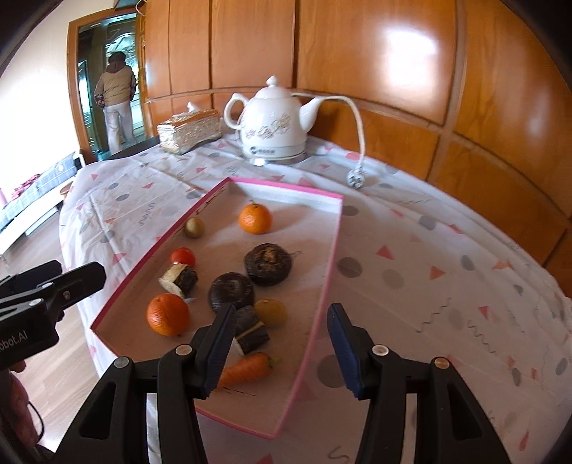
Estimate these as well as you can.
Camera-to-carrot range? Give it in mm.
approximately 141 millimeters

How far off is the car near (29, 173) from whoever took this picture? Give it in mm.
car not found

